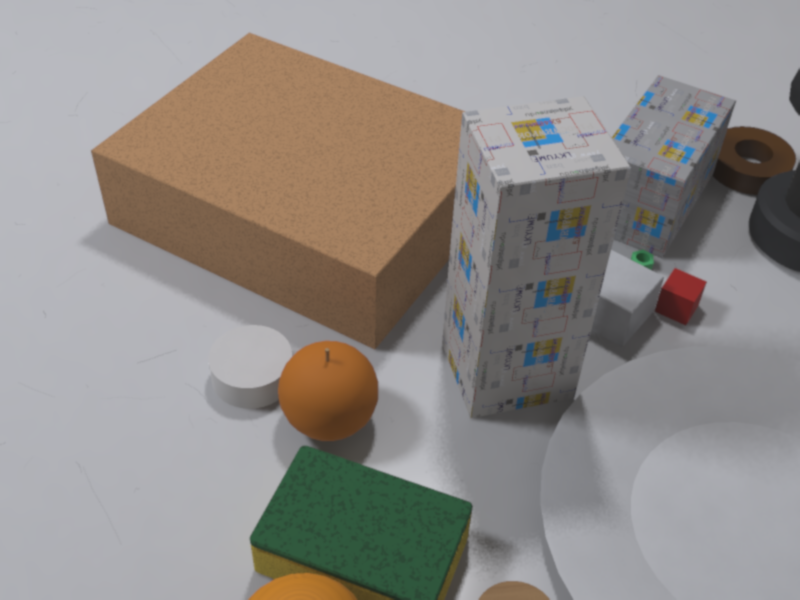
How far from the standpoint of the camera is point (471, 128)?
555mm

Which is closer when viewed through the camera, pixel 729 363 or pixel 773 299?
pixel 729 363

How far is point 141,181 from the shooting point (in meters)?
0.72

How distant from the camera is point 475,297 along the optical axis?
602 mm

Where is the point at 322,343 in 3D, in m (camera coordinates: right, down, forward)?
(-0.049, 0.027, 0.633)

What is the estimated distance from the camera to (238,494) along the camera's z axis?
0.62 metres

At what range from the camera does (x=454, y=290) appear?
64.9 centimetres

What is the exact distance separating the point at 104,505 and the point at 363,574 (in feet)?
0.57

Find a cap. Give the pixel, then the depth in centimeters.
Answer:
(248, 365), 66.2 centimeters

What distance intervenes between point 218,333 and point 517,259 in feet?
0.81

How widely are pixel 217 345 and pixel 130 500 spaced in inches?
4.63

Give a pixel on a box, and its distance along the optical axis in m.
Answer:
(293, 183), 0.712 m

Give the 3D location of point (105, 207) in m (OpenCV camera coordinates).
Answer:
(-0.227, -0.071, 0.772)

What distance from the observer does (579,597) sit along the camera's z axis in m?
0.56

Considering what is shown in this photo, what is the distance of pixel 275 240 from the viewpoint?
2.241ft

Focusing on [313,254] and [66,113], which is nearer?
[313,254]

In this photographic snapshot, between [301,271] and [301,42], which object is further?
[301,42]

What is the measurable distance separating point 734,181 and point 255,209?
40.3 cm

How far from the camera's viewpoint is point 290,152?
73.7 centimetres
